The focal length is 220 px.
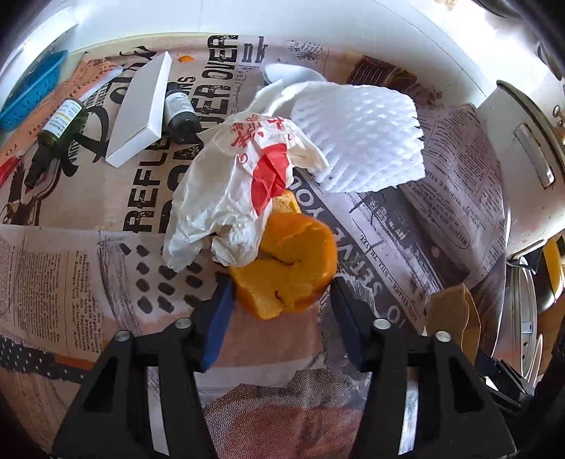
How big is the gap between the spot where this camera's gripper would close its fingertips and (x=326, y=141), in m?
0.10

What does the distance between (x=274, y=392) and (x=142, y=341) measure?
8.1 cm

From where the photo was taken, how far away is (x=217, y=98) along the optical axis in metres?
0.21

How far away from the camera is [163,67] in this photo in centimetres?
16.3

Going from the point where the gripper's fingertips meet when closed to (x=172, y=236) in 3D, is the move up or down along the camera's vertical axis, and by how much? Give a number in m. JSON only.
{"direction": "up", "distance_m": 0.031}

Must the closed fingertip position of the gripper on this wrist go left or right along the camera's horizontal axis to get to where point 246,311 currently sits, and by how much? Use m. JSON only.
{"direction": "left", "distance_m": 0.022}

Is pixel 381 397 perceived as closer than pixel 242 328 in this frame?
Yes

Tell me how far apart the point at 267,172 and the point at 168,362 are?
0.302ft

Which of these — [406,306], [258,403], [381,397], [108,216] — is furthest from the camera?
[406,306]

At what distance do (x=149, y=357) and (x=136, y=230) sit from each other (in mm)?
98

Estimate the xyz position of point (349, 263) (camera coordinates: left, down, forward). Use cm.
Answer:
(-5.1, 2.8, 16.1)

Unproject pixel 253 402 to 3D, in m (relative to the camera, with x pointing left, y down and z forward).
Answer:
(0.018, 0.101, 0.094)

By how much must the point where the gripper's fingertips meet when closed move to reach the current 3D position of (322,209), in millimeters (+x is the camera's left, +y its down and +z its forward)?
(-33, -50, 48)

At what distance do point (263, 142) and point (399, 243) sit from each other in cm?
15.2

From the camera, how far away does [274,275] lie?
0.11 meters

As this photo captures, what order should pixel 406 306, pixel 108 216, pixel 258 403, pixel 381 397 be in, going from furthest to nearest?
pixel 406 306 > pixel 108 216 > pixel 258 403 > pixel 381 397

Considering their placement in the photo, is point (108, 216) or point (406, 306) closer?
point (108, 216)

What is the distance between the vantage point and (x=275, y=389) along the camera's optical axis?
0.332ft

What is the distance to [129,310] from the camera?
0.10m

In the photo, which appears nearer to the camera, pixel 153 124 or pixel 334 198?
pixel 153 124

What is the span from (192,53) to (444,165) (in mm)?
362

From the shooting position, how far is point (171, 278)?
124mm

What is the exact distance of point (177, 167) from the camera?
0.16m

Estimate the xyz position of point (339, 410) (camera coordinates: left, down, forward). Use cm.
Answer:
(-3.8, 12.2, 10.3)

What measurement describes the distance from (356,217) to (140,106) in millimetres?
217

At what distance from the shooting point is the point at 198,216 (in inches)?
3.85

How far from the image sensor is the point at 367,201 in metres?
0.19
